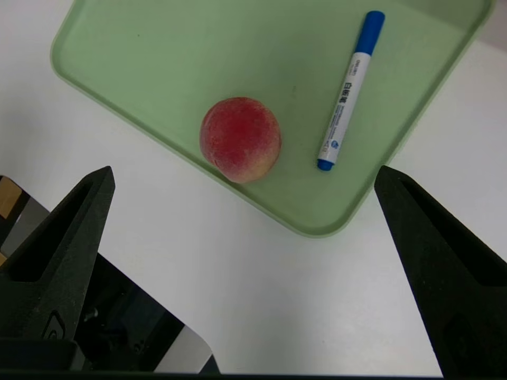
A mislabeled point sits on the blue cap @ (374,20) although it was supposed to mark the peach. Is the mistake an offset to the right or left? right
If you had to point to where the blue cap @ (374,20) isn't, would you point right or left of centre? left
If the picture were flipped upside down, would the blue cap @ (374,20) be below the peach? yes
